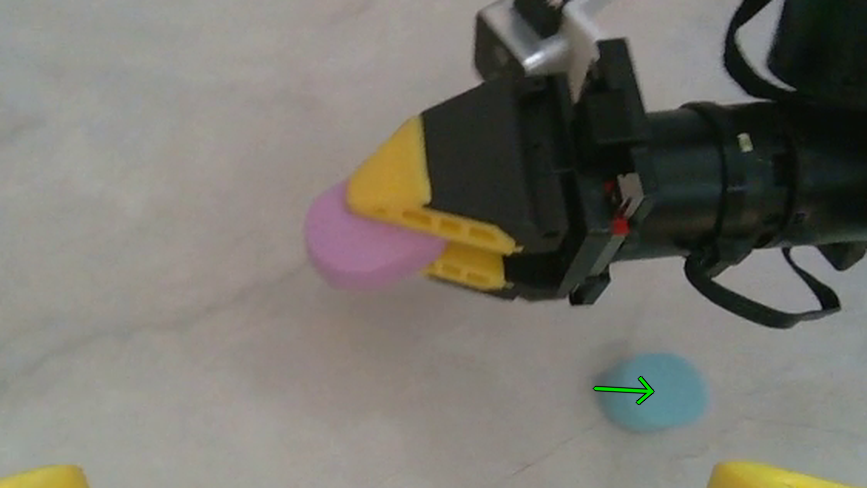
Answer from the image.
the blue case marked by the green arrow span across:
1.7 in
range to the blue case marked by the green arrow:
12.9 in
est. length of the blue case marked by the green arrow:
2.5 in
